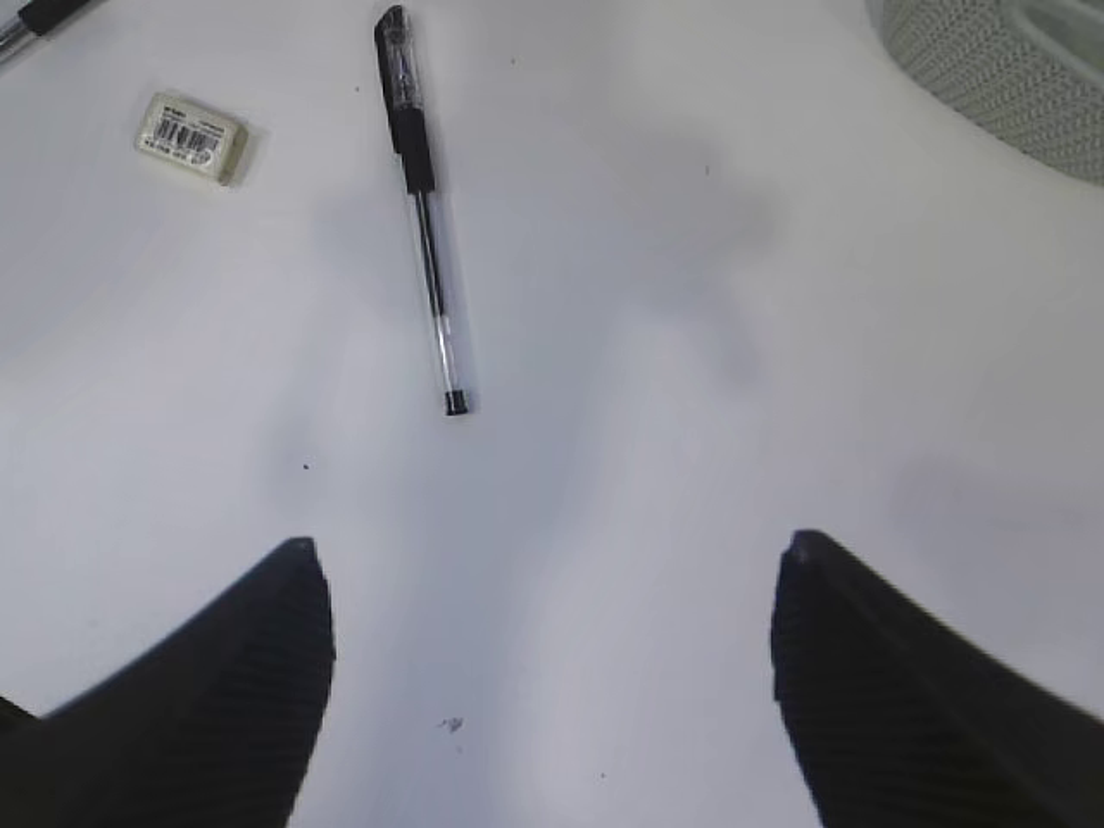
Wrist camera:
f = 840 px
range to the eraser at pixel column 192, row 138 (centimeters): 30.7
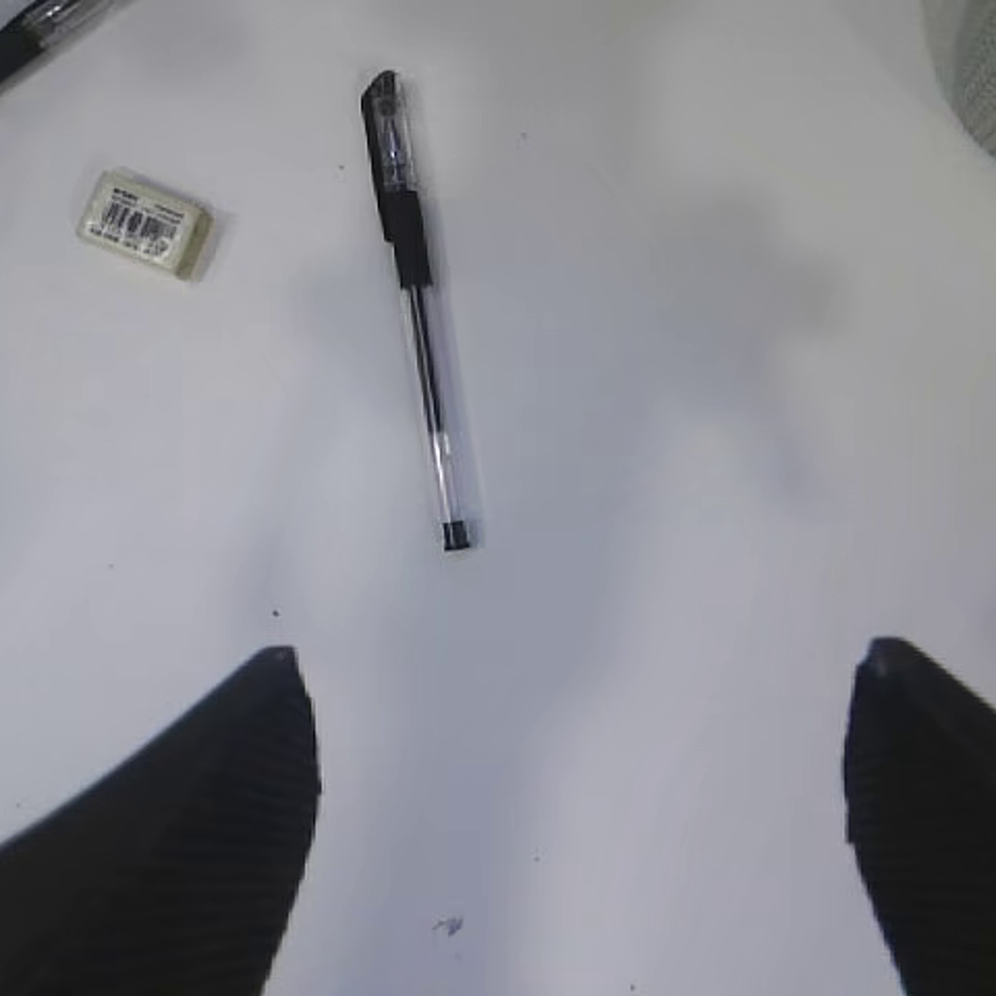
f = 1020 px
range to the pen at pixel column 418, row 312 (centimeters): 31.9
